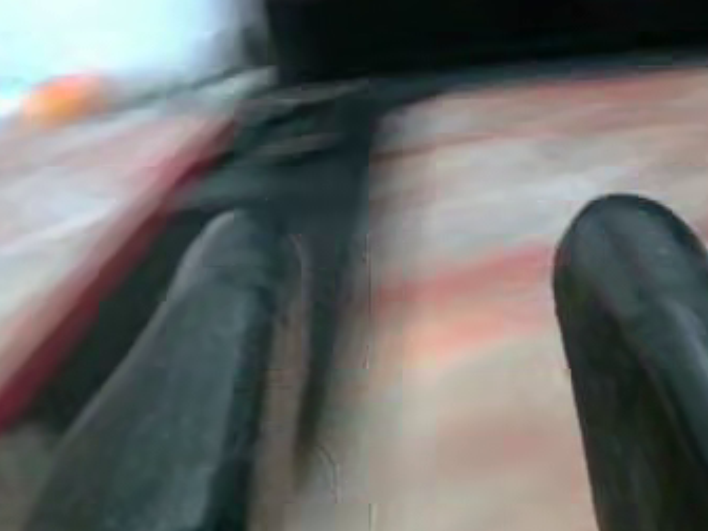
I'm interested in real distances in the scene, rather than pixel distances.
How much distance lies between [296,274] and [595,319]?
30 mm

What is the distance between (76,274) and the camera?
0.571 metres

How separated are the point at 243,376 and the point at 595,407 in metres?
0.040

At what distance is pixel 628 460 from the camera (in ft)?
0.258

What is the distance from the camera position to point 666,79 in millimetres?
816

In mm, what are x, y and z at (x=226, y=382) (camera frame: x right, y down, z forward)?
(-10, 9, 67)

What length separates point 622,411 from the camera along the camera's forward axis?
0.260 feet

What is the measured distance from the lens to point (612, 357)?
81mm

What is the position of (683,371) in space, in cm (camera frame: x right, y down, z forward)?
(2.6, 0.8, 6.8)

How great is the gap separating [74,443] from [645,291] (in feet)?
0.164

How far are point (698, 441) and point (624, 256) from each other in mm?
26

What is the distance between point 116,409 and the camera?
0.065 meters

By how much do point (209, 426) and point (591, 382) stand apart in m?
0.045

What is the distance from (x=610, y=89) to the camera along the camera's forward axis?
816 millimetres

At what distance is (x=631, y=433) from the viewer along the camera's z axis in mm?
77

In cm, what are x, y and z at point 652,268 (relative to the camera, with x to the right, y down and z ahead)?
(2.8, 0.0, 8.1)

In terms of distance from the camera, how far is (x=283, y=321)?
0.258 feet
